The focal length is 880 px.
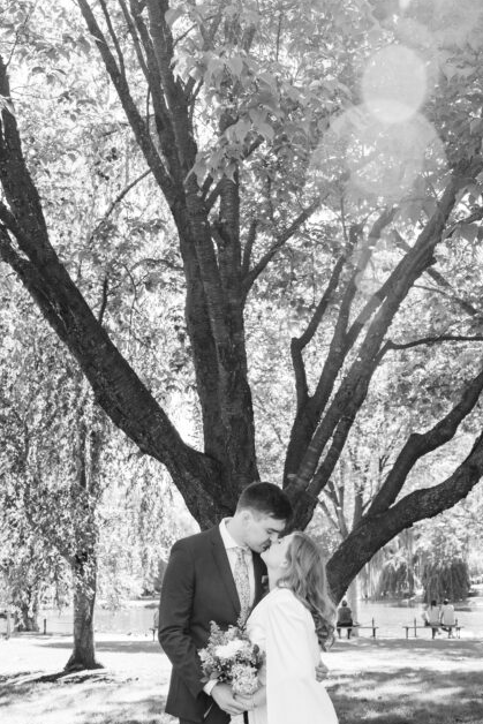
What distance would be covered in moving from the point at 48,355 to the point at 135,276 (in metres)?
3.81

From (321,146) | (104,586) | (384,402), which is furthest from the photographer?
(104,586)

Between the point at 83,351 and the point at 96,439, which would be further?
the point at 96,439

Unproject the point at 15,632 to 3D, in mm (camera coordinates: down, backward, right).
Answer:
(11933, -38445, -9969)

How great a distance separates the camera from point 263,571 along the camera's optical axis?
4.84 metres

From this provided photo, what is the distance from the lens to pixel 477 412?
12.3m

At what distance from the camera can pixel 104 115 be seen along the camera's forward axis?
36.9ft

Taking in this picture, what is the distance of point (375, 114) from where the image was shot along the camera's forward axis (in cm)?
665

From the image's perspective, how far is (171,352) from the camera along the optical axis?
12.6m

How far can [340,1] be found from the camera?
22.0ft

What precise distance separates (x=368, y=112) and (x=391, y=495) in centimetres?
307

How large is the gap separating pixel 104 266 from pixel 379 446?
1407 cm

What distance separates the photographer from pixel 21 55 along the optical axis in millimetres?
8885

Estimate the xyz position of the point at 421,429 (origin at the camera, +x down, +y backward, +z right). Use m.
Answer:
(1.15, -14.84, 3.06)

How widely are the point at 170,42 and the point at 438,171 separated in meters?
2.43

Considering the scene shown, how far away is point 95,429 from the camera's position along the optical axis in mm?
15509

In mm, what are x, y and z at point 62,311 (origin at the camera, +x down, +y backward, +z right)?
(-394, -7159, -1429)

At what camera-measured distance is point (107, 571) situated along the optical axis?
17.5m

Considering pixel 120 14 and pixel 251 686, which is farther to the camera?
pixel 120 14

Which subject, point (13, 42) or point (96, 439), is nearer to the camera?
point (13, 42)

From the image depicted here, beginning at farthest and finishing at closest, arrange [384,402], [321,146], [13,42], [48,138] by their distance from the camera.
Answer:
[384,402]
[48,138]
[13,42]
[321,146]

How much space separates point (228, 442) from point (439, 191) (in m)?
2.97

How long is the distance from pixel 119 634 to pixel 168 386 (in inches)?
1111
